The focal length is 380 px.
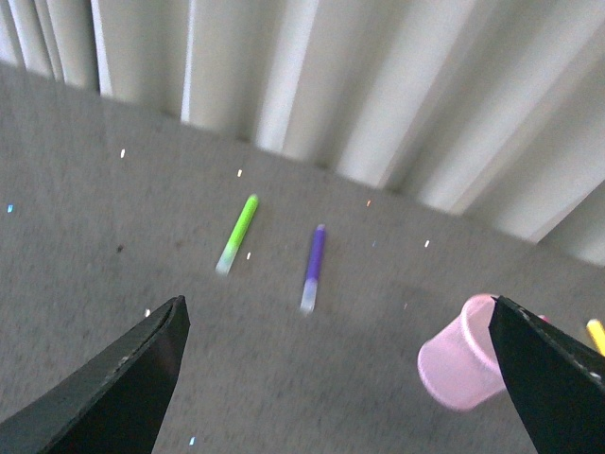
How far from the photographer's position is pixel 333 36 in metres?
0.488

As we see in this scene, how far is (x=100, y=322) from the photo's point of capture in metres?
0.360

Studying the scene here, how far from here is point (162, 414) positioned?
8.7cm

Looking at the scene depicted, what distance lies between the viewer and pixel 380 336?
0.442m

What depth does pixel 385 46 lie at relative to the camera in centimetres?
51.1

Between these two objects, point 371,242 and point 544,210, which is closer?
point 371,242

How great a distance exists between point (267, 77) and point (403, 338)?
0.418 metres

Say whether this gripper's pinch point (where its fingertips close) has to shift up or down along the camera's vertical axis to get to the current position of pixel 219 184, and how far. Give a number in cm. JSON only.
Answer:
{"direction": "up", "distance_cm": 8.9}

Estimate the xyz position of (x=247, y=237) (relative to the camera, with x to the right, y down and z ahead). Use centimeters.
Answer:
(-7.0, 0.7, 48.4)

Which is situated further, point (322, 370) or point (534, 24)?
point (534, 24)

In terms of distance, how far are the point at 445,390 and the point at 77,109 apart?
62.4cm

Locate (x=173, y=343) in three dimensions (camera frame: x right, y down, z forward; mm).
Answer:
(-31, 27, 90)

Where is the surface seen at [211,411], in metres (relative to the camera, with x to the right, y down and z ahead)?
(-0.081, 0.161, 0.335)

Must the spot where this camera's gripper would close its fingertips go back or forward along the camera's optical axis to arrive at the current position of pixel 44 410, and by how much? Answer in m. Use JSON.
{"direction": "back", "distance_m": 0.041}

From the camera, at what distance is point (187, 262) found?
0.434m

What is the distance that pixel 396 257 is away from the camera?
541 mm

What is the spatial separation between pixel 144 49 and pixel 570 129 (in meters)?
0.647

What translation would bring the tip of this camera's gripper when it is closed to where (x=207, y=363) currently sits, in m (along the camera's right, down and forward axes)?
(-0.100, 0.105, 0.262)

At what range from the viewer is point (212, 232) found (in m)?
0.475

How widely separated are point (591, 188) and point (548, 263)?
142mm

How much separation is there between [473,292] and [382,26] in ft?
1.267

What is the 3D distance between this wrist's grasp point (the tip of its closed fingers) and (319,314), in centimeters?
34.4

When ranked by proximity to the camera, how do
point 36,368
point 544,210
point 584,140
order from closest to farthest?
point 36,368 < point 584,140 < point 544,210

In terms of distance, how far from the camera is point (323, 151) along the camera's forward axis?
2.110 ft

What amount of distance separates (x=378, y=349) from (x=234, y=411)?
17.5 centimetres

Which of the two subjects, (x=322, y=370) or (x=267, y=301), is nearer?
(x=322, y=370)

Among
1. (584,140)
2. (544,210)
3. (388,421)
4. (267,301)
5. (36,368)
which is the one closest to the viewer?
(36,368)
